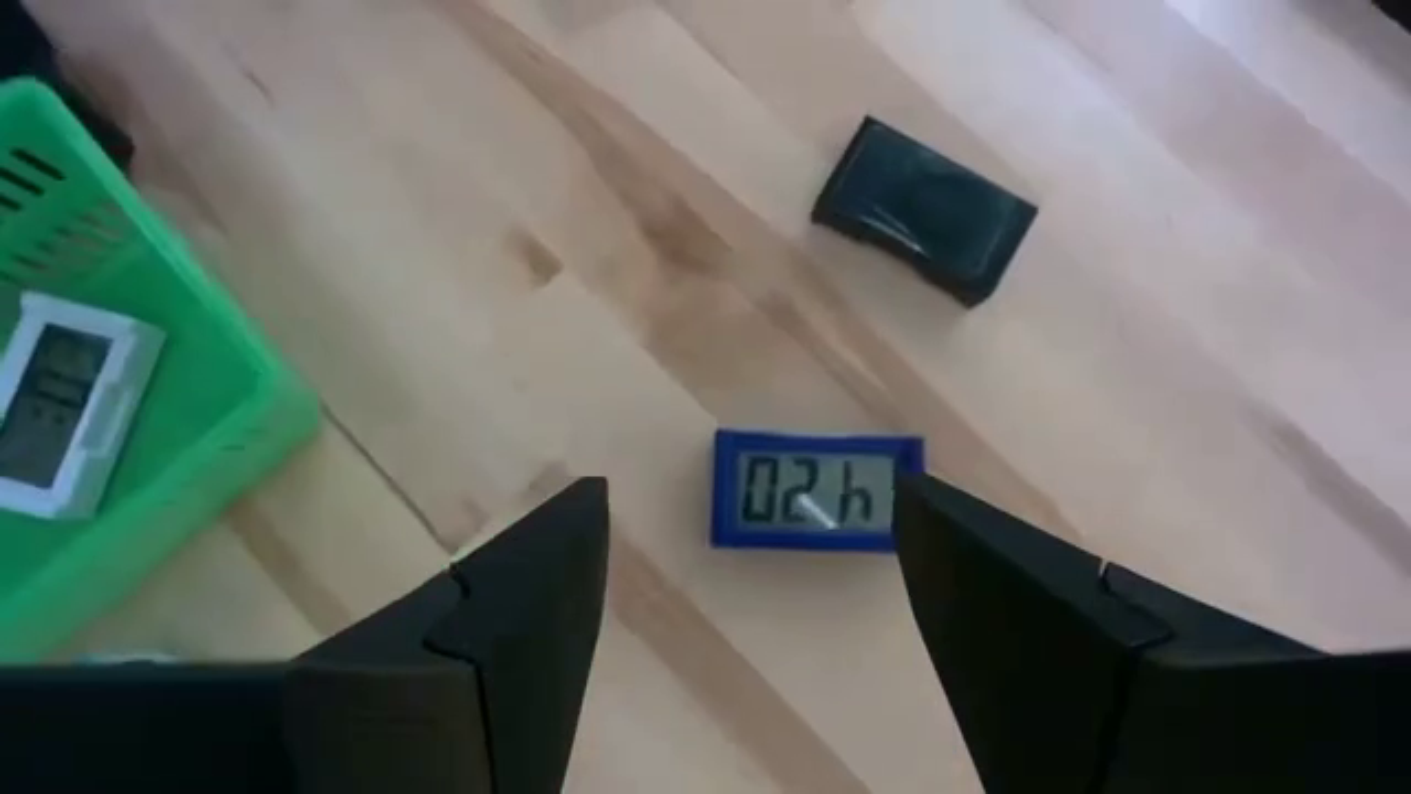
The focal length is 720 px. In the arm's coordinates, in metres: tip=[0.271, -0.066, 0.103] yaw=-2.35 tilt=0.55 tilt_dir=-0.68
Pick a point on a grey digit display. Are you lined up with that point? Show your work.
Grey digit display: at (816, 492)
Going straight down, the gripper lands at: (759, 521)
Gap right in the image ≈ 0.017 m
Gap up in the image ≈ 0.008 m
Image right, in the arm's axes = (cos(yaw), sin(yaw)) = (cos(-2.35), sin(-2.35)) = (-0.703, -0.711)
Image up, in the arm's axes = (-sin(yaw), cos(yaw)) = (0.711, -0.703)
Move = gap right × image right + gap up × image up = 0.017 × (-0.703, -0.711) + 0.008 × (0.711, -0.703) = (-0.006, -0.018) m
Target = tip + move = (0.271, -0.066) + (-0.006, -0.018) = (0.265, -0.084) m
Length of the move = √((-0.006)² + (-0.018)²) = 0.019 m
Lined up (within 0.02 m)? 0.019 < 0.02, so yes
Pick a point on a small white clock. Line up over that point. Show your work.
Small white clock: at (80, 353)
Going straight down, the gripper lands at: (759, 521)
Gap right in the image ≈ -0.202 m
Gap up in the image ≈ 0.048 m
Image right, in the arm's axes = (cos(yaw), sin(yaw)) = (cos(-2.35), sin(-2.35)) = (-0.703, -0.711)
Image up, in the arm's axes = (-sin(yaw), cos(yaw)) = (0.711, -0.703)
Move = gap right × image right + gap up × image up = -0.202 × (-0.703, -0.711) + 0.048 × (0.711, -0.703) = (0.176, 0.110) m
Target = tip + move = (0.271, -0.066) + (0.176, 0.110) = (0.447, 0.044) m
Length of the move = √(0.176² + 0.110²) = 0.208 m
Lined up before the move (within 0.02 m)? 0.208 ≥ 0.02, so no
